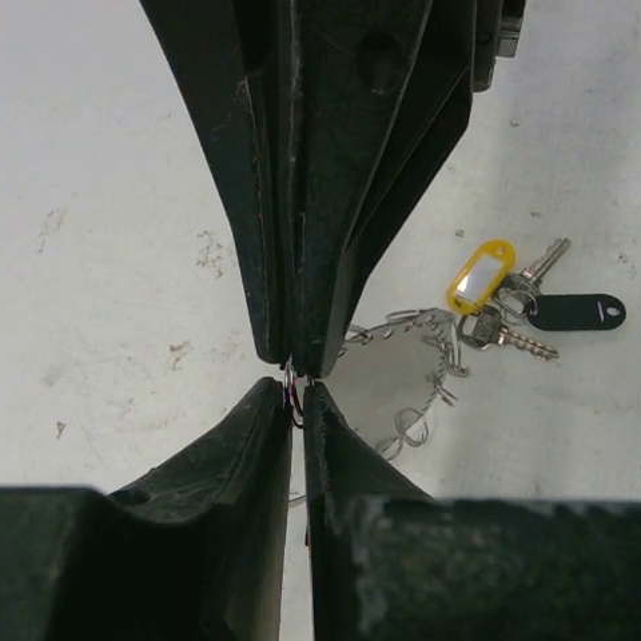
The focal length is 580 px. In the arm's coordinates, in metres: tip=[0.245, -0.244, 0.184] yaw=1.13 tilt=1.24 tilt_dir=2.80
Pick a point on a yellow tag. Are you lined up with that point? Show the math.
Yellow tag: pixel (476, 283)
Where the gripper would land if lowered vertically: (401, 464)
Gap right in the image ≈ 0.047 m
Gap up in the image ≈ 0.097 m
Image right, in the arm's axes = (cos(yaw), sin(yaw)) = (cos(1.13), sin(1.13)) = (0.427, 0.904)
Image up, in the arm's axes = (-sin(yaw), cos(yaw)) = (-0.904, 0.427)
Move = gap right · image right + gap up · image up = 0.047 · (0.427, 0.904) + 0.097 · (-0.904, 0.427) = (-0.068, 0.084) m
Goal = tip + move = (0.245, -0.244) + (-0.068, 0.084) = (0.177, -0.160) m
Distance to move = √((-0.068)² + 0.084²) = 0.108 m
Lined up (within 0.02 m)? 0.108 ≥ 0.02, so no
